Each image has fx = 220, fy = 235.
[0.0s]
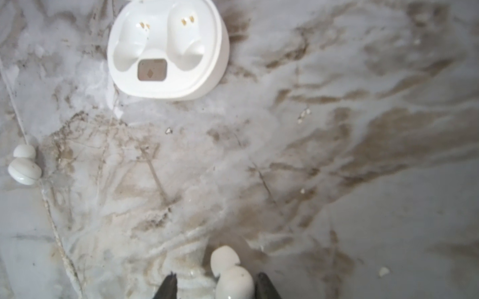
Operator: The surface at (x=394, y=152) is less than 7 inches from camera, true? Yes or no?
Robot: yes
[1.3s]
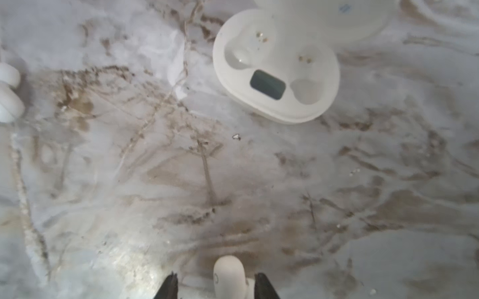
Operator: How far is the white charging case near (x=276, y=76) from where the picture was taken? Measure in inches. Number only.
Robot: 4.1
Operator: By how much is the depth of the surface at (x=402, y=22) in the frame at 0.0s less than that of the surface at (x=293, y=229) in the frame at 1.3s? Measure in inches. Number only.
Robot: 1.4
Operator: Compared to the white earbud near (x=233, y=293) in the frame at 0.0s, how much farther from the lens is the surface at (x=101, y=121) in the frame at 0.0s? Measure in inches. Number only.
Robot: 1.6
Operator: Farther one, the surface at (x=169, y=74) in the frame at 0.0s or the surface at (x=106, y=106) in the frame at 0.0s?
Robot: surface at (x=106, y=106) in the frame at 0.0s
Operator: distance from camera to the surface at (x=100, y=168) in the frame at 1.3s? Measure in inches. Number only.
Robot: 4.3
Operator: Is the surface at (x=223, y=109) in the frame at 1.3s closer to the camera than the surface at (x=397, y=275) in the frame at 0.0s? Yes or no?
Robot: no
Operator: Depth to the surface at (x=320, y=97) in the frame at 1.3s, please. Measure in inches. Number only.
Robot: 4.2
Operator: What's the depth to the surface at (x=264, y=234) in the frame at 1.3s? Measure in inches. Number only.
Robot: 4.6
